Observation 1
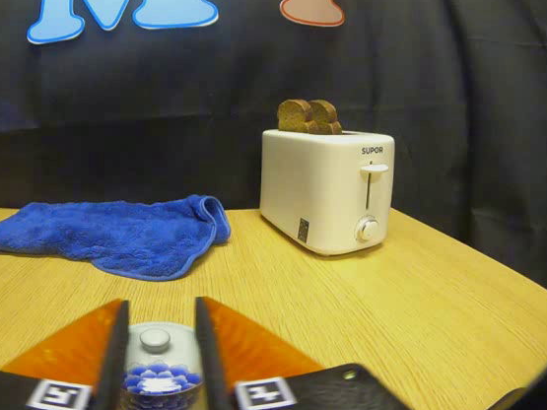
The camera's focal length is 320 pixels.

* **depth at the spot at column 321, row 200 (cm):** 39.1
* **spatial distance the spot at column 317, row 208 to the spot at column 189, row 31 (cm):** 41.0
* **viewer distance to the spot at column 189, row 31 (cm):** 47.7
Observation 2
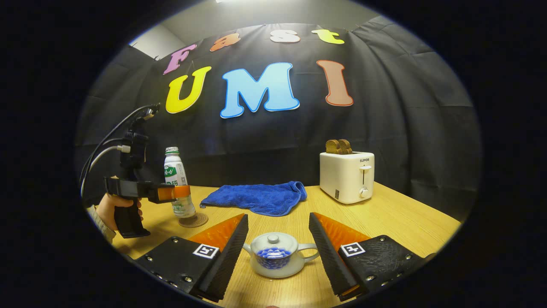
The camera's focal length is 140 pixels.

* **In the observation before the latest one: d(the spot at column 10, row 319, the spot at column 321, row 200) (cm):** 36.6
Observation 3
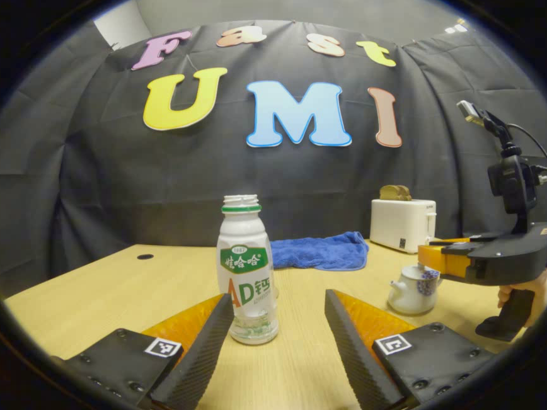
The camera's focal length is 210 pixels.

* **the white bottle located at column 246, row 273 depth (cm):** 18.8
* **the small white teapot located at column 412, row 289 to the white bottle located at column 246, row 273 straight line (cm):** 24.2
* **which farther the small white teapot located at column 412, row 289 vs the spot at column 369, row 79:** spot at column 369, row 79
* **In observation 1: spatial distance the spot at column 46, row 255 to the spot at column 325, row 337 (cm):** 35.8
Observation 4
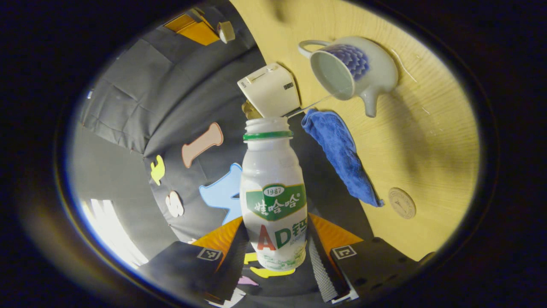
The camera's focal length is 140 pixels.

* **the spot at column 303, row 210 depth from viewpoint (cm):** 10.7
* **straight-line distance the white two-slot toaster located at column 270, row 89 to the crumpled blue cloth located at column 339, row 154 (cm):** 30.6
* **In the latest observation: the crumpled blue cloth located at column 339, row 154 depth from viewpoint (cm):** 36.8
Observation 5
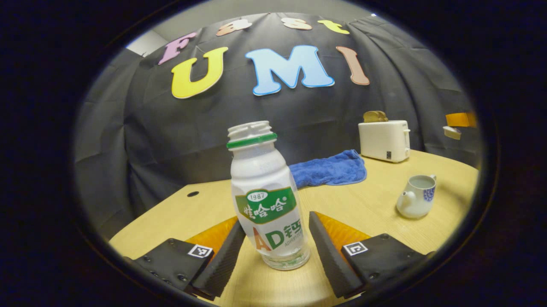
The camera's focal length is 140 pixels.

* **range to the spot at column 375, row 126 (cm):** 43.9
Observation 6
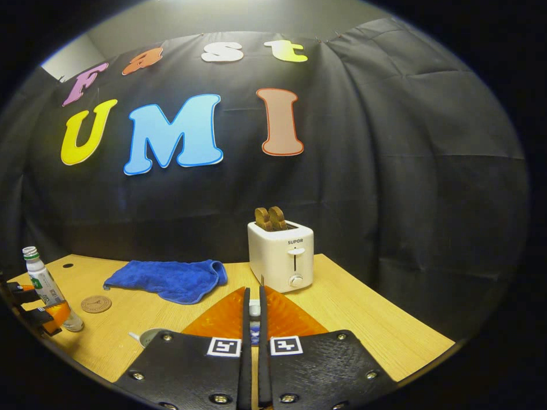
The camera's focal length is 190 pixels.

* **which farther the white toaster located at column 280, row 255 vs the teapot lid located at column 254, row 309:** white toaster
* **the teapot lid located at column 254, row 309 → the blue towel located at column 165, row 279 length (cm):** 43.8
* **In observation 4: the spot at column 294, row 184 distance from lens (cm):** 10.0
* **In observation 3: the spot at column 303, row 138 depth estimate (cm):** 68.4
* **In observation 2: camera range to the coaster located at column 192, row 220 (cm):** 29.5
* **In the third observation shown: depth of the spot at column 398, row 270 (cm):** 40.7
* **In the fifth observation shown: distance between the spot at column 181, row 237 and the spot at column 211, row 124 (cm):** 53.0
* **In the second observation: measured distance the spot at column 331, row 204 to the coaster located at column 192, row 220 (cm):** 41.6
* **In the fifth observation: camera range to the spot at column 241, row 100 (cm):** 55.0
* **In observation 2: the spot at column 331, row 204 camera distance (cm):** 38.0
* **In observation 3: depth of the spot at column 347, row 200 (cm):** 70.4
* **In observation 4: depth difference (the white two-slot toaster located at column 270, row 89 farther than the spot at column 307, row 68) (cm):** 13.0
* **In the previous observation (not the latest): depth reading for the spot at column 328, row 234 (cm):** 9.1
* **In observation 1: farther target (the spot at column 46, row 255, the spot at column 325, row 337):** spot at column 46, row 255
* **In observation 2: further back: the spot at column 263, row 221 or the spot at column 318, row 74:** spot at column 318, row 74
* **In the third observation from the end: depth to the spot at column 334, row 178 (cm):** 54.3
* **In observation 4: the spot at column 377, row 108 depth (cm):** 15.0
